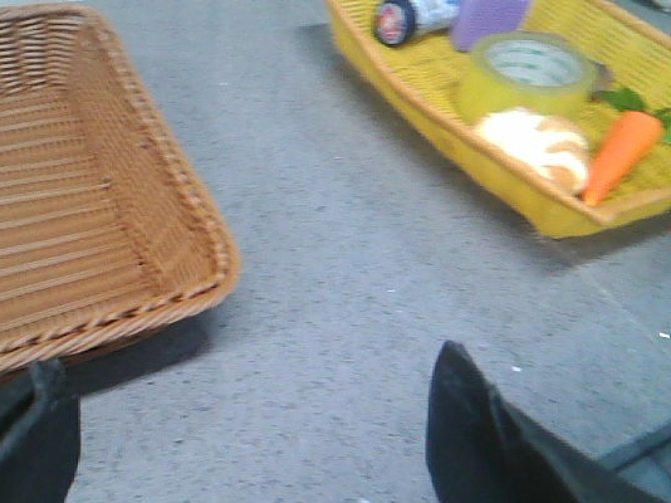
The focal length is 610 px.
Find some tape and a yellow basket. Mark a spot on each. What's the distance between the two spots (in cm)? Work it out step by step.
Tape: at (529, 69), depth ≈ 57.7 cm
Yellow basket: at (597, 37), depth ≈ 63.1 cm
Offset in the image plane ≈ 10.4 cm
Depth offset = 63.1 − 57.7 = 5.4 cm
Distance = √(offset in the image plane² + depth offset²) = √(10.4² + 5.4²) = 11.7 cm
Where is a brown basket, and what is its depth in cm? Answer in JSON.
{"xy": [44, 225], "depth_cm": 41.0}
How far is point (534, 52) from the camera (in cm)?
57.4
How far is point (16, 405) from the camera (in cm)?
8.9
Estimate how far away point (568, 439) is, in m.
0.354
